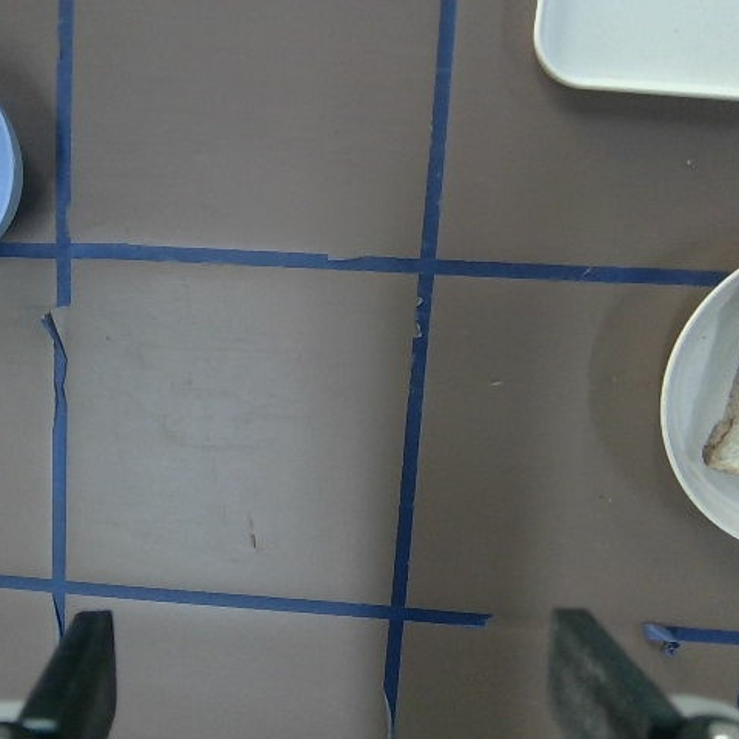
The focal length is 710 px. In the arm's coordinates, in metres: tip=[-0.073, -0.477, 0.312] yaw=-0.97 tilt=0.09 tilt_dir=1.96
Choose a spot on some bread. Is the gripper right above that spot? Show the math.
Bread: pixel (733, 442)
Going straight down, the gripper lands at: (333, 412)
Offset right in the picture ≈ 0.248 m
Offset up in the picture ≈ -0.018 m
Picture right, in the arm's axes = (cos(yaw), sin(yaw)) = (cos(-0.97), sin(-0.97)) = (0.565, -0.825)
Picture up, in the arm's axes = (-sin(yaw), cos(yaw)) = (0.825, 0.565)
Move = offset right × picture right + offset up × picture up = 0.248 × (0.565, -0.825) + (-0.018) × (0.825, 0.565) = (0.125, -0.215) m
Goal = tip + move = (-0.073, -0.477) + (0.125, -0.215) = (0.052, -0.692) m
Length of the move = √(0.125² + (-0.215)²) = 0.249 m
Lined up (within 0.02 m)? 0.249 ≥ 0.02, so no
